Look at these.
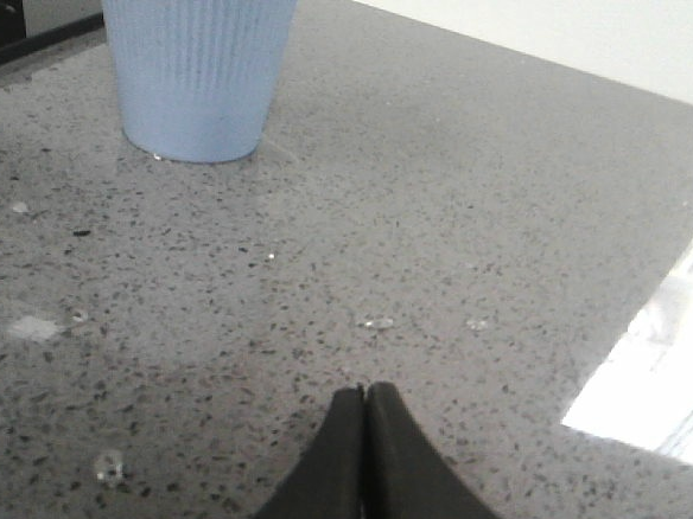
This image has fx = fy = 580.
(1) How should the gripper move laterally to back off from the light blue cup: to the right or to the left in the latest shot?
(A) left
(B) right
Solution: (B) right
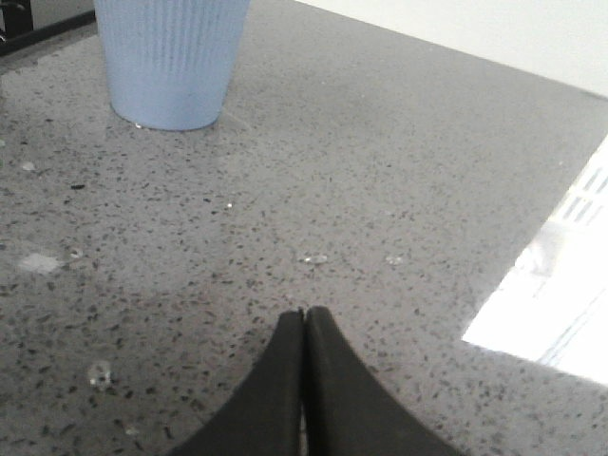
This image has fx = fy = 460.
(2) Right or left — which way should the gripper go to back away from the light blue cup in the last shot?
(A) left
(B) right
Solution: (B) right
